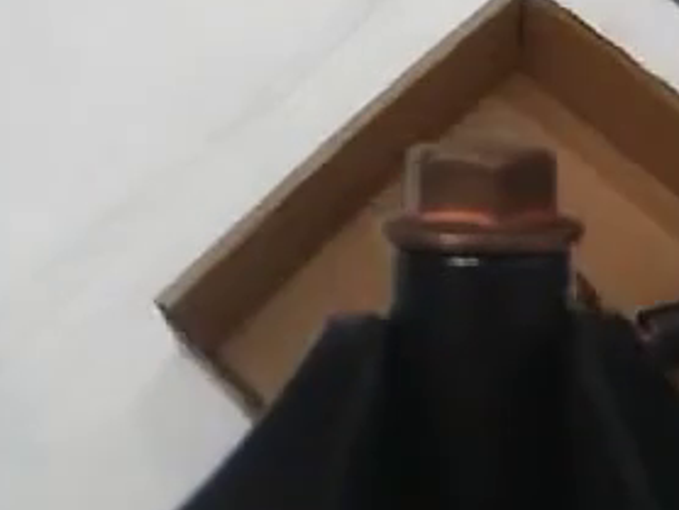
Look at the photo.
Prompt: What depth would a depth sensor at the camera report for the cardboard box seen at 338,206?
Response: 14.5 inches

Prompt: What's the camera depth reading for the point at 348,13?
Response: 16.6 inches

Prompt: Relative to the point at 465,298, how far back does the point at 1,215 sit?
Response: 11.3 inches

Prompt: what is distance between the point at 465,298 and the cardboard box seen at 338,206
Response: 10.2 inches

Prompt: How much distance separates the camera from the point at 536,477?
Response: 4.5 inches

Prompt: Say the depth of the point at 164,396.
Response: 14.7 inches

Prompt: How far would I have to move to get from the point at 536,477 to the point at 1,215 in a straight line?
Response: 12.3 inches

